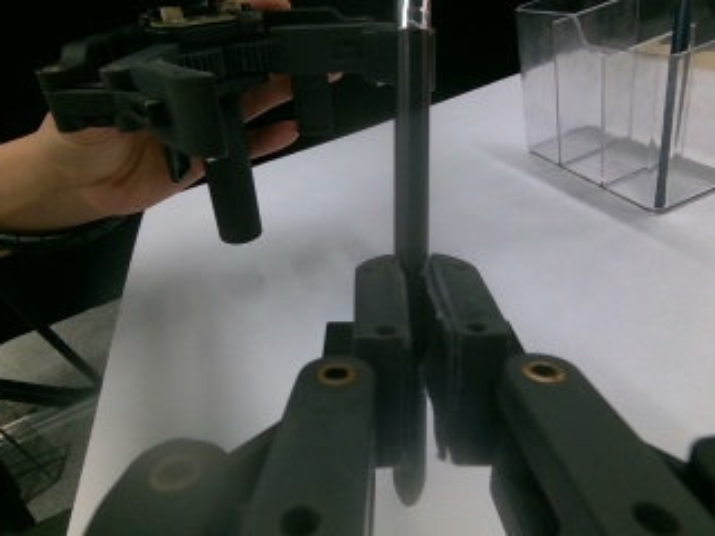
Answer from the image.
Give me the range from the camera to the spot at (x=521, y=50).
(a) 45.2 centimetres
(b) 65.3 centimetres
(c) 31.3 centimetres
(c)
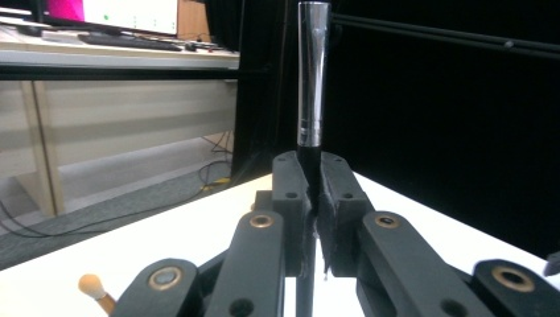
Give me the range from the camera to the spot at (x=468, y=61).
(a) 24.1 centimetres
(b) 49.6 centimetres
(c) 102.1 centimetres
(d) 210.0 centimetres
(c)
